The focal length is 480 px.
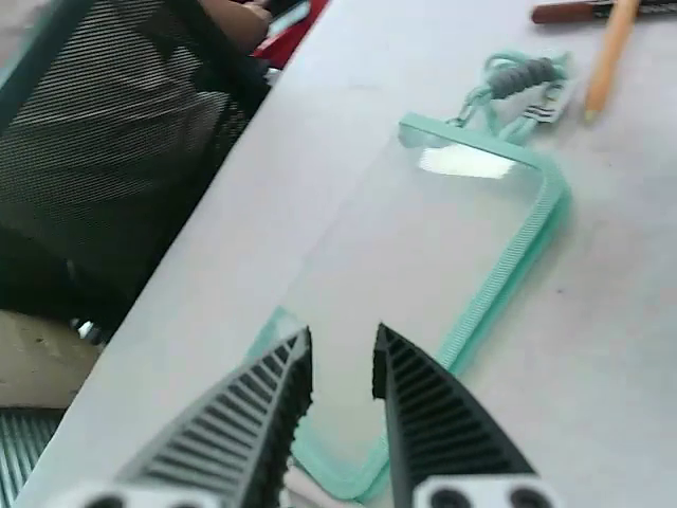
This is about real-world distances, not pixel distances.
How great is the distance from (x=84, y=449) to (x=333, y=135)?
1.184 feet

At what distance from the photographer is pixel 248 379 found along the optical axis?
0.106 meters

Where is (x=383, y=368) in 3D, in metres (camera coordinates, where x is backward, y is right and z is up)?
(-0.118, 0.011, -0.028)

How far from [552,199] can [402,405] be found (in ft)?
0.644

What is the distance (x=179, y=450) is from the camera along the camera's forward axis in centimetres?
8.7

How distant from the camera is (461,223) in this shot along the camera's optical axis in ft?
0.950

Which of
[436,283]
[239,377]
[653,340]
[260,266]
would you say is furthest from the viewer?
[260,266]

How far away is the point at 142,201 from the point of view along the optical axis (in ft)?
2.345

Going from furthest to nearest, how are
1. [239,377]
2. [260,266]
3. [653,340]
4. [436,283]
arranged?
[260,266] > [436,283] > [653,340] > [239,377]

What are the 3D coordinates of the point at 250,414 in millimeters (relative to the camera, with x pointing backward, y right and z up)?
(-96, -18, -32)

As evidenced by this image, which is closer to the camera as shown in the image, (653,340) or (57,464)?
(653,340)

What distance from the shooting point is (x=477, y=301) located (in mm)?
259

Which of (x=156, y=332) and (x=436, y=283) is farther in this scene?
(x=156, y=332)

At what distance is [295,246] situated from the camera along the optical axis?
37.3 centimetres

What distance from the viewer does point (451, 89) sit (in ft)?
1.123

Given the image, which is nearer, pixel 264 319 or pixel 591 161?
pixel 591 161

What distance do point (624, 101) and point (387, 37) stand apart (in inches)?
8.58

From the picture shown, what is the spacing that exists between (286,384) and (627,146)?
23.2cm

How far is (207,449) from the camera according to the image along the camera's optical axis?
0.087 metres

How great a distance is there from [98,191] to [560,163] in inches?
23.99

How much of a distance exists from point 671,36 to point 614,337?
17.2cm

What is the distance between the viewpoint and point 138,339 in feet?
1.496

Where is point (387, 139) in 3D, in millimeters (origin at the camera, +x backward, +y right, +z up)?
(-360, 36, 88)
